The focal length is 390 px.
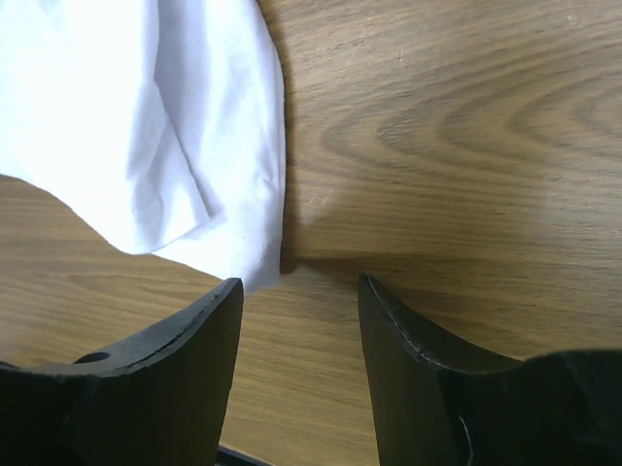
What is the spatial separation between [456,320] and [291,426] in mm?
115

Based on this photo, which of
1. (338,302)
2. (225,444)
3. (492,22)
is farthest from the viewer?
(225,444)

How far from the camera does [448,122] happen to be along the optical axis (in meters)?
0.12

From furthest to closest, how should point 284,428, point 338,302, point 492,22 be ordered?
point 284,428 > point 338,302 > point 492,22

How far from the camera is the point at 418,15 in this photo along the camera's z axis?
11.0cm

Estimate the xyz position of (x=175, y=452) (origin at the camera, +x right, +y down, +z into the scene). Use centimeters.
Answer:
(-2.8, 4.4, 7.6)

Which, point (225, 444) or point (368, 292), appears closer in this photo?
point (368, 292)

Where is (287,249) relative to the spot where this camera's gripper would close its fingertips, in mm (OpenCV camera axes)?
(-6, -14, 13)

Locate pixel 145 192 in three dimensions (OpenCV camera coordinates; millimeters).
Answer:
(-67, -17, 153)

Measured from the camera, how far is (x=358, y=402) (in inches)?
6.90

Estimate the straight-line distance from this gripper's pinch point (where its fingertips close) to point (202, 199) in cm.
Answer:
5.8

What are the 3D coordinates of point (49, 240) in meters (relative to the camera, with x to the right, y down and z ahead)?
(-0.173, 0.003, 0.249)

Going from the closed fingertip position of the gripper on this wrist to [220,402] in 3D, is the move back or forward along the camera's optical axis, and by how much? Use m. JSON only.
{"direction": "back", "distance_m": 0.039}

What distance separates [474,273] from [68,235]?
232mm

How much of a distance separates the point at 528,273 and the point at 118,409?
119mm

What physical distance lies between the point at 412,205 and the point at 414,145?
0.067ft

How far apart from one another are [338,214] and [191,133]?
0.237ft

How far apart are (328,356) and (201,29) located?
14.3cm

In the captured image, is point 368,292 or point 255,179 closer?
point 368,292

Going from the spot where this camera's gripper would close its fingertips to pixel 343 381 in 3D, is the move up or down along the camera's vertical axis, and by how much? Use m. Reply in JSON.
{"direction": "down", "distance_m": 0.047}

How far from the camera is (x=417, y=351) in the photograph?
2.99 inches

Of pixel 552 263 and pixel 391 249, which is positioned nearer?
pixel 552 263

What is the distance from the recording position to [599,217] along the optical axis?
10.8 centimetres

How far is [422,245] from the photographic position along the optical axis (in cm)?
13.5

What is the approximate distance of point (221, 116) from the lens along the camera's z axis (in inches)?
5.96

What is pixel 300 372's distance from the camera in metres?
0.18

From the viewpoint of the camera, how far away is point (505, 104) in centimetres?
10.8
